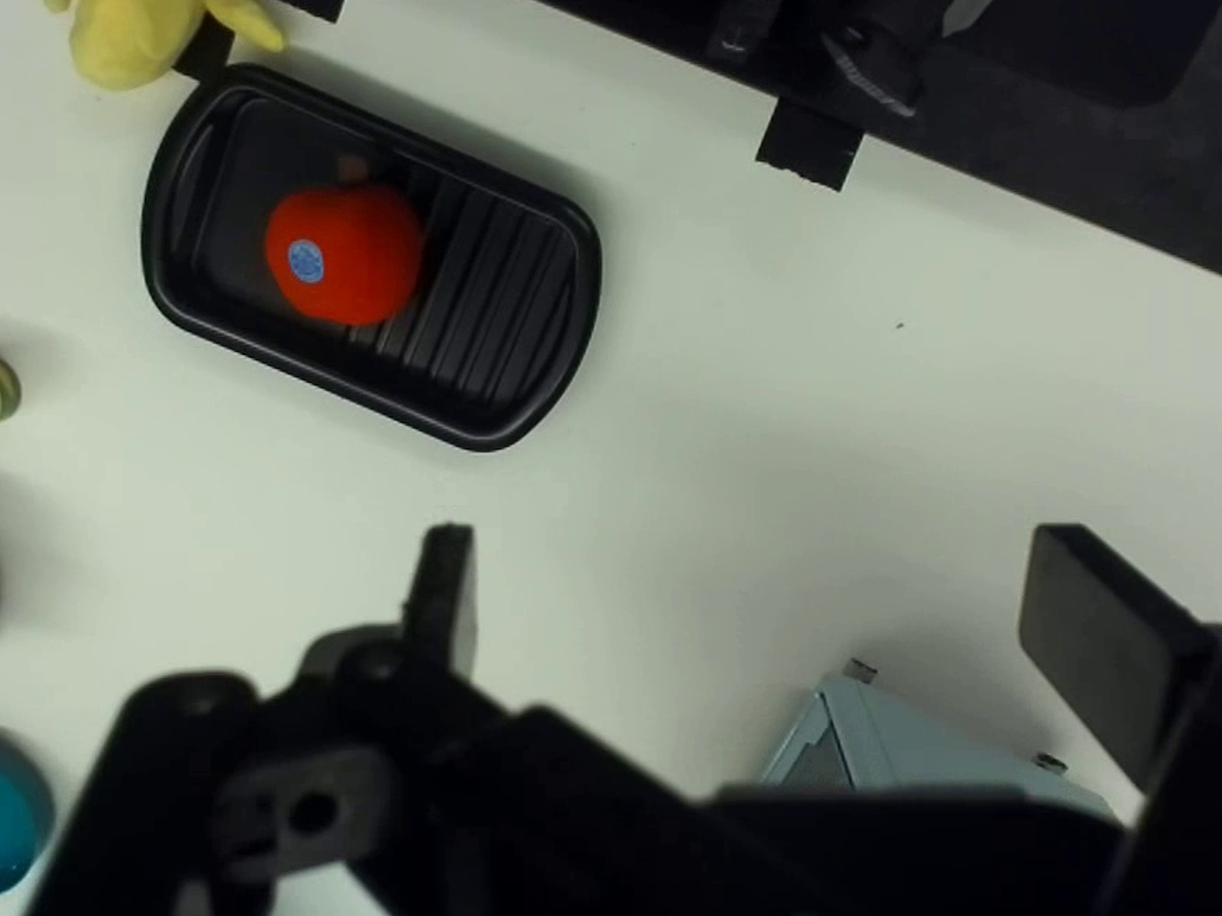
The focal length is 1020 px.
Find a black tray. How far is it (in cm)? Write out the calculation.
Pixel: (462, 366)
Edge pixels: (153, 168), (582, 352)
Apparent size = sqrt((582 - 153)^2 + (352 - 168)^2) = 467 px
Actual size: about 25.5 cm
Depth = focal length * actual size / apparent size = 1020 * 25.5 / 467 = 55.7 cm
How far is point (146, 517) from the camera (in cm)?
63.9
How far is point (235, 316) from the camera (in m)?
0.584
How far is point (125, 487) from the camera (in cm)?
63.4
